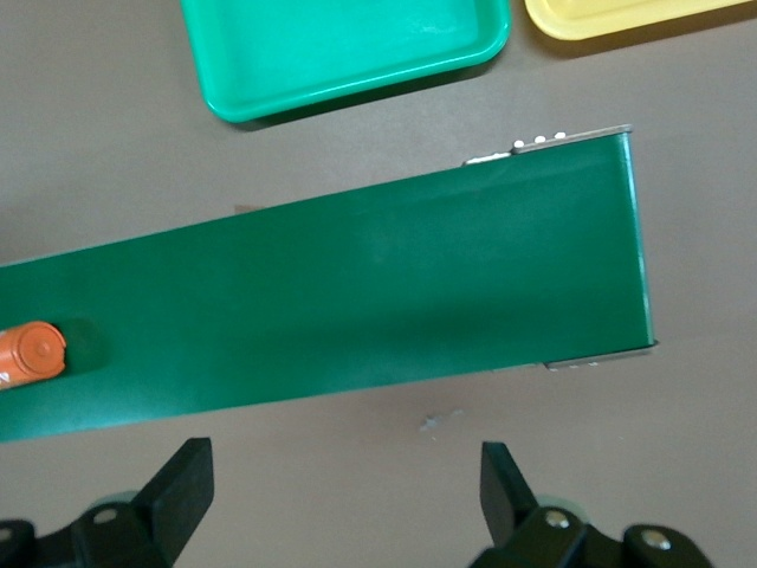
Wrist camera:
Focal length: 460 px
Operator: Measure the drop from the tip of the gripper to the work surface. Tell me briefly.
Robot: The fingertips are 253 mm off the work surface.
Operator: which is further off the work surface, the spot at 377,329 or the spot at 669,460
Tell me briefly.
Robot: Of the spot at 377,329 and the spot at 669,460, the spot at 377,329 is higher.
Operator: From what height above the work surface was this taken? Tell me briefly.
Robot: The lens's height over the work surface is 403 mm.
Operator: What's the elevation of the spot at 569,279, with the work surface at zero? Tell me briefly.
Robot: Relative to the work surface, the height of the spot at 569,279 is 70 mm.
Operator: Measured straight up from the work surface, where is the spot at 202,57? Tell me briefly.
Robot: The spot at 202,57 is 23 mm above the work surface.
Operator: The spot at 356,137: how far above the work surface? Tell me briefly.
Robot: Relative to the work surface, the height of the spot at 356,137 is 0 mm.
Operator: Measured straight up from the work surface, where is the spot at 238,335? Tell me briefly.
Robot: Measured up from the work surface, the spot at 238,335 is at 74 mm.
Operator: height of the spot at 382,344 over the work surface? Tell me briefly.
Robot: Relative to the work surface, the height of the spot at 382,344 is 74 mm.
